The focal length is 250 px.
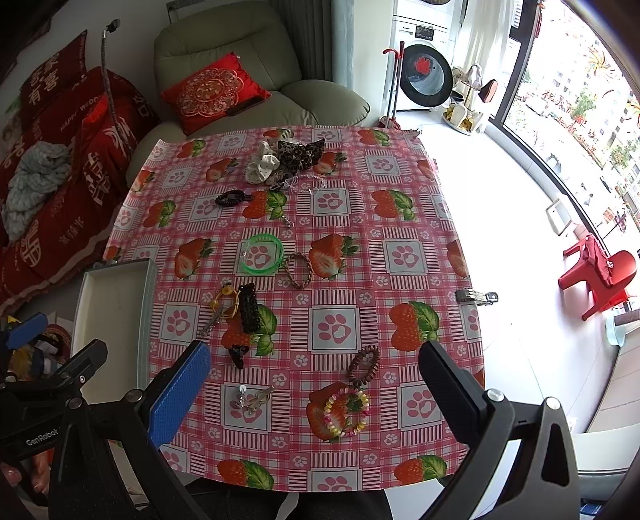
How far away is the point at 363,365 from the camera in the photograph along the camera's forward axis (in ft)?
1.050

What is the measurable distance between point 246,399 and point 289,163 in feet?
1.478

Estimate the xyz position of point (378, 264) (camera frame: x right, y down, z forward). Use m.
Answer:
(0.108, -0.015, 0.398)

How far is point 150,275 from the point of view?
372 millimetres

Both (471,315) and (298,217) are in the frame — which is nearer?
(471,315)

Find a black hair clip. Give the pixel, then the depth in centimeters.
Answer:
[249, 307], 36.5 centimeters

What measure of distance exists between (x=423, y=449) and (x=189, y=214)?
602 mm

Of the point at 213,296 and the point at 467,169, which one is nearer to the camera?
the point at 213,296

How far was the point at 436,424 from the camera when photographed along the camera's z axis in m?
0.280

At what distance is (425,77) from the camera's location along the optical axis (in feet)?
4.243

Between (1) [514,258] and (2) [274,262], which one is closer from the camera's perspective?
(2) [274,262]

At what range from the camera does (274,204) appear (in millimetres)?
464

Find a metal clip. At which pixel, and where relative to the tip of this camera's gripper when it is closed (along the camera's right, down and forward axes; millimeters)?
[476,297], offset (287, 6, 236)

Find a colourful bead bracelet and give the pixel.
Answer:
[346, 412]

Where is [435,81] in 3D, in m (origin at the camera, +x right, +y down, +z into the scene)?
(0.938, -1.483, 1.288)

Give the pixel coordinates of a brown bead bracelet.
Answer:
(364, 365)

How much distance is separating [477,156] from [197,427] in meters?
2.183

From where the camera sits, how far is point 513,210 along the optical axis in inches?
47.55

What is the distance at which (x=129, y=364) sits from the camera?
1.050 feet

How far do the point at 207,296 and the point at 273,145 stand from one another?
0.354 m

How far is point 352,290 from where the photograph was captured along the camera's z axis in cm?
38.0

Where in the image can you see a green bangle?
(263, 254)

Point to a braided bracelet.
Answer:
(298, 270)
